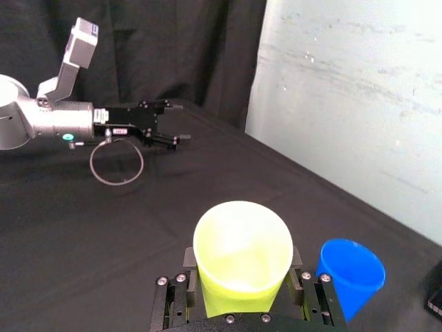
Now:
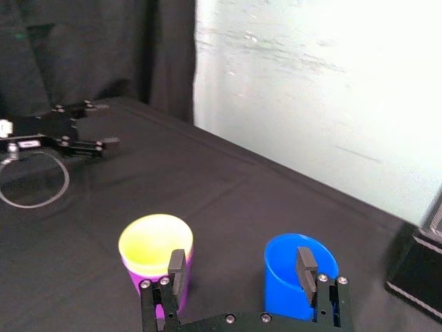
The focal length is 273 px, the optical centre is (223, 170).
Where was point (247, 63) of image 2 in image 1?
[302, 81]
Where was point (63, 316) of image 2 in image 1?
[137, 277]
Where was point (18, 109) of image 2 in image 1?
[93, 99]
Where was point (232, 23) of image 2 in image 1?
[292, 43]
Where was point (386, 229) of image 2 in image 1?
[429, 255]
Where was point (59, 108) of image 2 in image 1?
[144, 104]
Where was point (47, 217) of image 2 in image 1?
[120, 195]
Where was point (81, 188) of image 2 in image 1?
[148, 175]
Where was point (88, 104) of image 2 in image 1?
[167, 103]
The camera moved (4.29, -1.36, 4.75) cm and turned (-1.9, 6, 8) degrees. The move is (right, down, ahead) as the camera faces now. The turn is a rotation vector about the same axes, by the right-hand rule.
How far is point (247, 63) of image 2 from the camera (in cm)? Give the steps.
In image 1: (302, 81)
Lens distortion: small
Without the rotation = (302, 81) rotated by (1.9, -6, -8) degrees = (259, 65)
Parallax in x = 259 - 247 = 12 px
Pixels from centre = 259 - 223 = 36 px
Depth = (focal length * move right - pixels from centre * move ahead) / parallax = (273 * 4.29 - 36 * 4.75) / 12 = (1171.17 - 171) / 12 = 1000.17 / 12 = 83.3 cm
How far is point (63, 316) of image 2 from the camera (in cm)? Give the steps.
In image 1: (137, 277)
Lens distortion: small
Without the rotation = (137, 277) rotated by (1.9, -6, -8) degrees = (122, 284)
Parallax in x = 122 - 63 = 59 px
Pixels from centre = 122 - 223 = -101 px
Depth = (focal length * move right - pixels from centre * move ahead) / parallax = (273 * 4.29 - (-101) * 4.75) / 59 = (1171.17 - (-479.75)) / 59 = 1650.92 / 59 = 28.0 cm
